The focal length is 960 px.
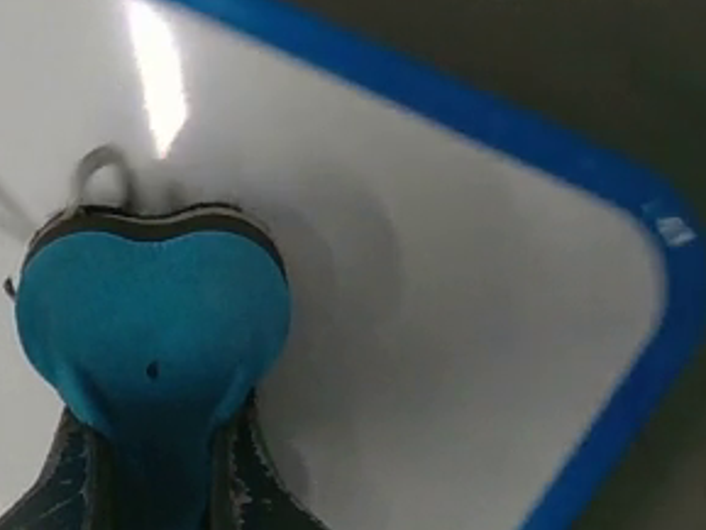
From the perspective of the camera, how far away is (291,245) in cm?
13.9

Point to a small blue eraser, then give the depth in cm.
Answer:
[152,323], 12.7 cm

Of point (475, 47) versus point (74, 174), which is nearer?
point (74, 174)

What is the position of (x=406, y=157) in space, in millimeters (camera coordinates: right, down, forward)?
(7, -15, 135)

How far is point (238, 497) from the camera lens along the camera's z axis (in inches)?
4.15

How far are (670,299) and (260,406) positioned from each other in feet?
0.199

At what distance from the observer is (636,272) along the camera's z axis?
137 millimetres

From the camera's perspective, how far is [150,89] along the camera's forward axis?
133 mm

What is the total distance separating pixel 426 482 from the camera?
153mm

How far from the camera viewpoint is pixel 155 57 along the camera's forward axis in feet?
0.433

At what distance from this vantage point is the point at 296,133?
0.135m

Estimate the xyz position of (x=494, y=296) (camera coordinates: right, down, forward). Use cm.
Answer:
(2.0, 0.5, 14.2)

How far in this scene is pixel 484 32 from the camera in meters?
0.185

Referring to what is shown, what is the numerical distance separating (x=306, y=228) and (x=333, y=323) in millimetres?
15

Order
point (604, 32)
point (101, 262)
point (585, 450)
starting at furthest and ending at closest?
point (604, 32), point (585, 450), point (101, 262)

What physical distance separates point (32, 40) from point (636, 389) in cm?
9.9

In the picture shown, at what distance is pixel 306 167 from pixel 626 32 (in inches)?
2.57
